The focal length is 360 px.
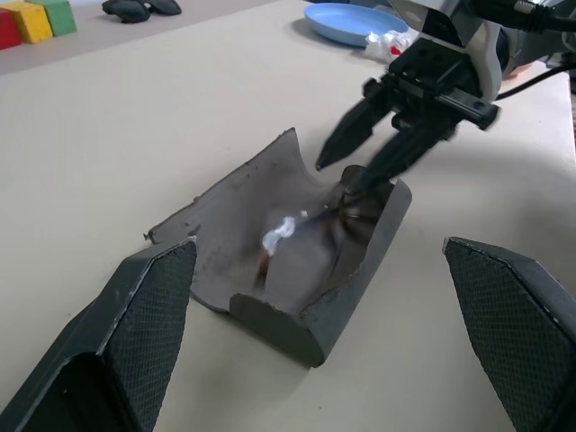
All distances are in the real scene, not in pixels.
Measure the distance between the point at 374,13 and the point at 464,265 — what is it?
0.73 metres

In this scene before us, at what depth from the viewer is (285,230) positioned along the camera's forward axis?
9.89 inches

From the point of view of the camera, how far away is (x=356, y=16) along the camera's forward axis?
27.19 inches

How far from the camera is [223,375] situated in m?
0.17

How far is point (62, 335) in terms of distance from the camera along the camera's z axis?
60mm

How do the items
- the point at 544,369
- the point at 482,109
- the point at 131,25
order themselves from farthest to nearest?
the point at 131,25 > the point at 482,109 > the point at 544,369

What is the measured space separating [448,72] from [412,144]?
4.5 centimetres

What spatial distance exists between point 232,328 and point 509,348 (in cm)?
14.1

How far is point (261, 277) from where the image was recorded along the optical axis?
0.711ft

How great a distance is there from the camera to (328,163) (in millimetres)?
242

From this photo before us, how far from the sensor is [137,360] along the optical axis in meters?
0.06

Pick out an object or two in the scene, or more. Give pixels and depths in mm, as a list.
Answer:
- open grey felt case (296, 247): 241 mm

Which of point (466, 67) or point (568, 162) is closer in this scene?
point (466, 67)

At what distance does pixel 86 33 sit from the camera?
1.674 feet

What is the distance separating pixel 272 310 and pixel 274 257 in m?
0.06

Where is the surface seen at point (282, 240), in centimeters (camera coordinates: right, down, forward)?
(-0.4, 1.6, 24.3)

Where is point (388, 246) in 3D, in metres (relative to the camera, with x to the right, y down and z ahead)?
(0.065, 0.019, 0.233)

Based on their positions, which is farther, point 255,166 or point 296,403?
point 255,166
